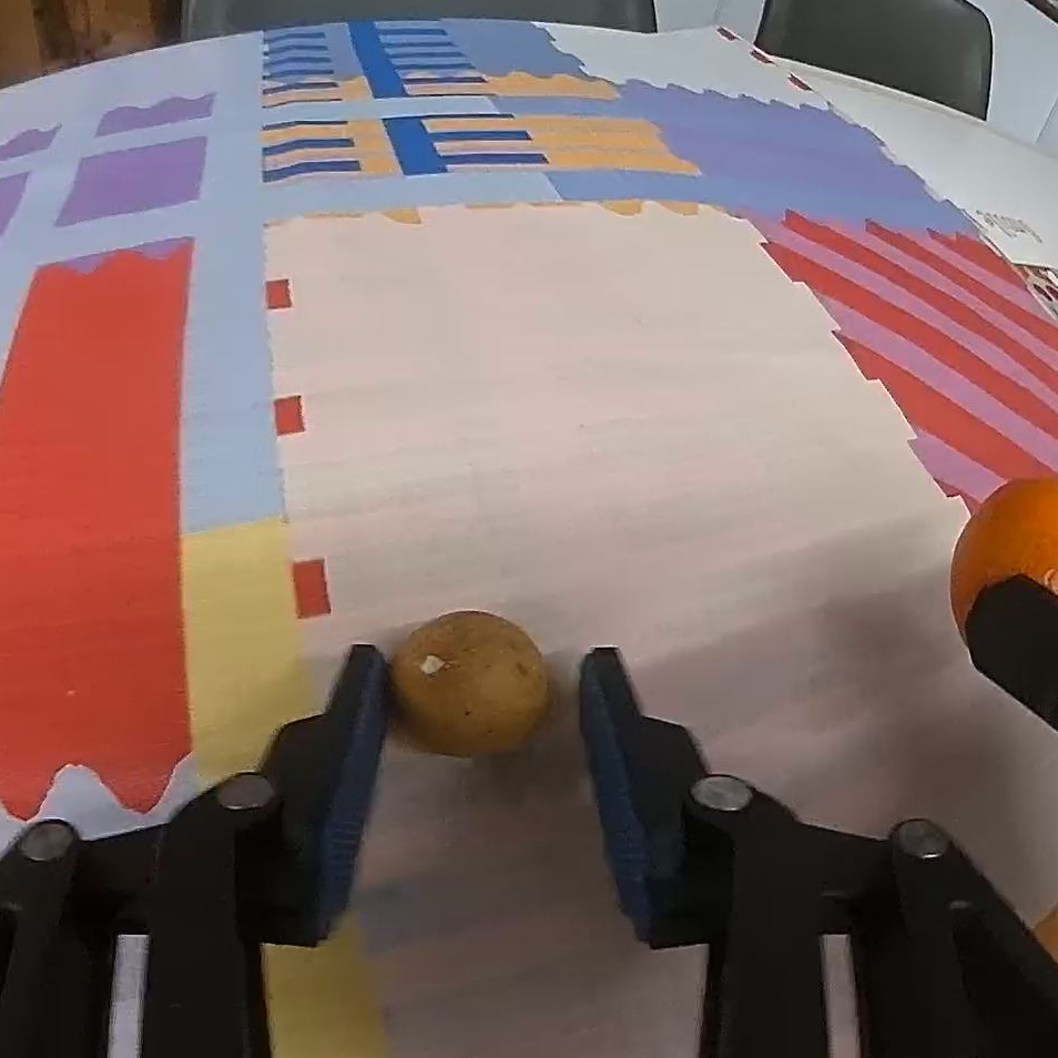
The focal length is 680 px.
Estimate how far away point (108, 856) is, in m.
0.066
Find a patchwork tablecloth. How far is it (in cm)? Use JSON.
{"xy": [558, 428], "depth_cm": 17.2}
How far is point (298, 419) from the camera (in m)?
0.165
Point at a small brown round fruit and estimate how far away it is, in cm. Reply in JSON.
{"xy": [471, 683], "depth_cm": 10.5}
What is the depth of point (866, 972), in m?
0.052
